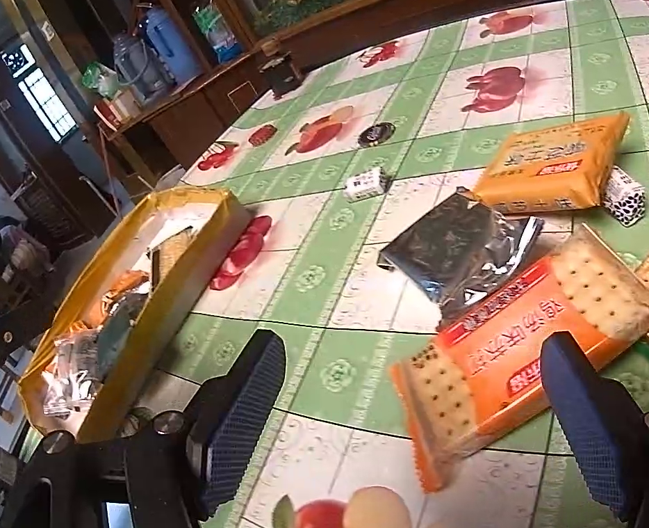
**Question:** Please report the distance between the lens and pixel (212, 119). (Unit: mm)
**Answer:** Looks like 1574 mm.

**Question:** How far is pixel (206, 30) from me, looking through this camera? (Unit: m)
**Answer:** About 1.458 m.

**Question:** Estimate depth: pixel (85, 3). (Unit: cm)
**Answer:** Somewhere near 175.3 cm.

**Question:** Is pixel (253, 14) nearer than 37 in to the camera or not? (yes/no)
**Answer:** no

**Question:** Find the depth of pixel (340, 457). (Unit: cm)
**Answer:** About 19.9 cm from the camera.

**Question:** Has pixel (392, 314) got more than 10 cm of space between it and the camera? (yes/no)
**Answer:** yes

